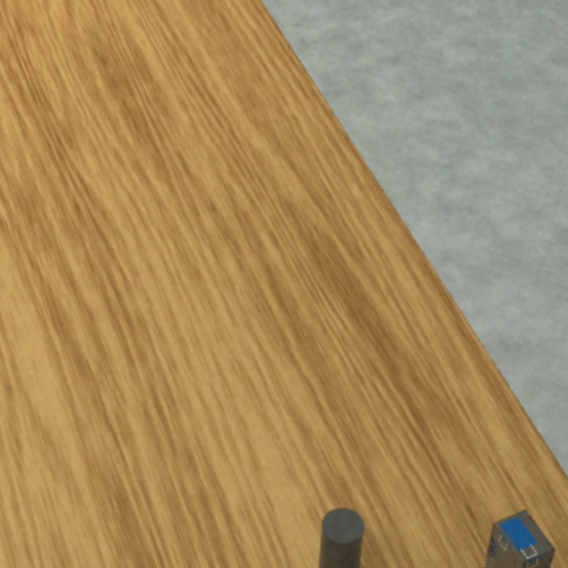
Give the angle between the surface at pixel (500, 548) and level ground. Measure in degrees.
89°
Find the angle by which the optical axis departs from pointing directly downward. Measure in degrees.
46°
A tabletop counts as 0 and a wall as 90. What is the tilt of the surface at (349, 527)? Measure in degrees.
0°
